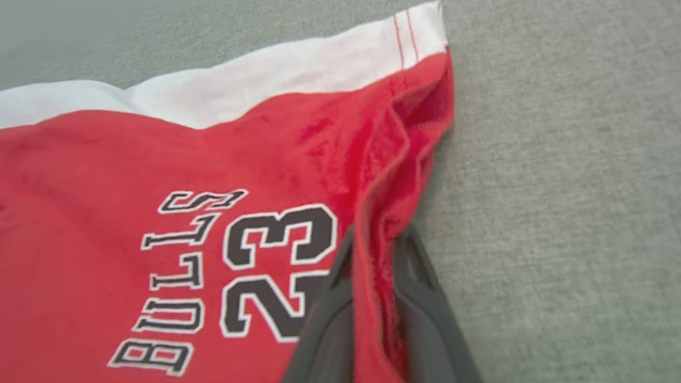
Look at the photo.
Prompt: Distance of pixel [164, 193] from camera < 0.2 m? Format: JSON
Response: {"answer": true}

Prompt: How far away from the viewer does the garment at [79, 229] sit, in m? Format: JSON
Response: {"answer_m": 0.140}

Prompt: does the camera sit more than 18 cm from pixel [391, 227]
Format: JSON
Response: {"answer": false}

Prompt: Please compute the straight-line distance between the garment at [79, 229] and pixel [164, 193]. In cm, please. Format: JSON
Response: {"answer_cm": 3.3}

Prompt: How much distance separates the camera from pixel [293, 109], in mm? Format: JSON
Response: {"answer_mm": 140}

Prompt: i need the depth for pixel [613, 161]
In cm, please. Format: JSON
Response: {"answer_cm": 10.2}

